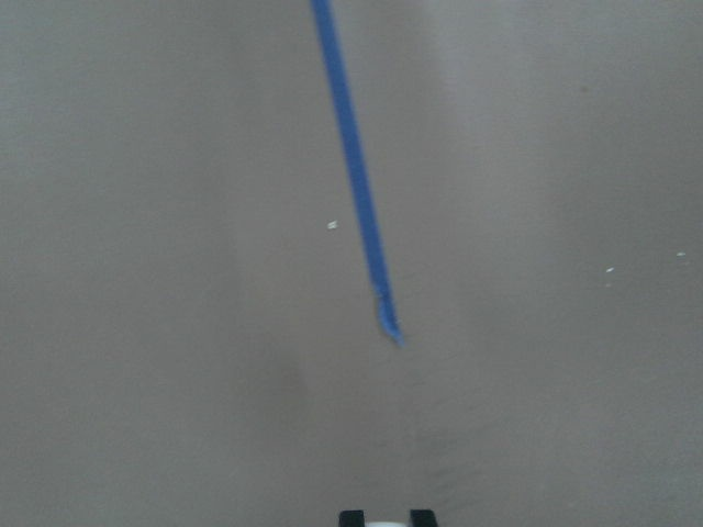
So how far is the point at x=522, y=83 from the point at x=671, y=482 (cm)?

~21.7 cm

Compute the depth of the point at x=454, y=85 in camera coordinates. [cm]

~25.4 cm

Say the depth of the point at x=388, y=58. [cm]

~25.4 cm

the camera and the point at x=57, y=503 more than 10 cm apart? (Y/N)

Y

